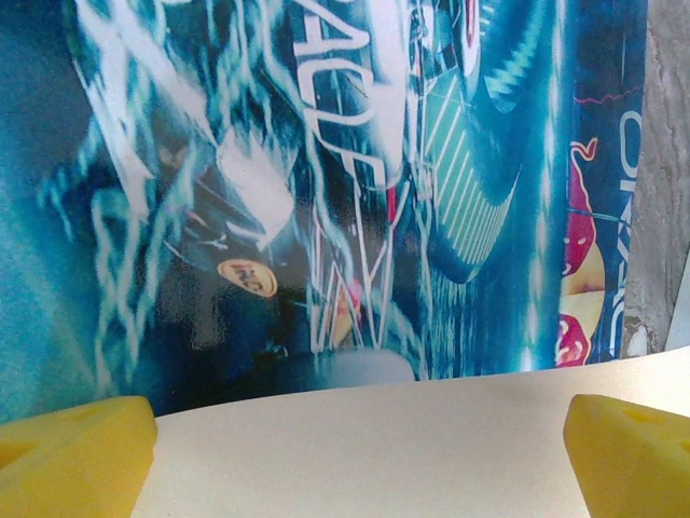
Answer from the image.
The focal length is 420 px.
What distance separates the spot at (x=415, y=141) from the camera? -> 5.1 inches
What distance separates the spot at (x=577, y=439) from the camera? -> 3.5 inches
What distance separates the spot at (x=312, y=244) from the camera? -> 4.5 inches
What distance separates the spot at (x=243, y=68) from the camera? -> 4.0 inches
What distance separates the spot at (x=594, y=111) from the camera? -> 6.9 inches
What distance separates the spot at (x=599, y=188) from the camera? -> 7.1 inches
